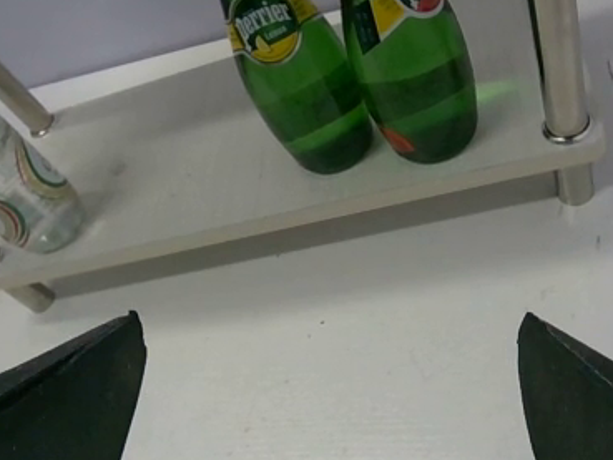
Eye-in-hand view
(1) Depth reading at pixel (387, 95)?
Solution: The depth is 37.9 centimeters.
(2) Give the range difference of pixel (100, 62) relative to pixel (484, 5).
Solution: That's about 30.5 centimeters.
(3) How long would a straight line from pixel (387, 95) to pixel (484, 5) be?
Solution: That's roughly 17.4 centimeters.
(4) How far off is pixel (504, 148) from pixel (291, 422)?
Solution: 22.4 centimeters
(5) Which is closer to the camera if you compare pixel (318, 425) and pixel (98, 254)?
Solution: Pixel (318, 425).
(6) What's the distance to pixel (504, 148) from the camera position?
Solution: I'd estimate 40.5 centimeters.
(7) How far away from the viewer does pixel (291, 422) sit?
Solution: That's 42.7 centimeters.
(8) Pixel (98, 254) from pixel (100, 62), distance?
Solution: I'd say 38.0 centimeters.
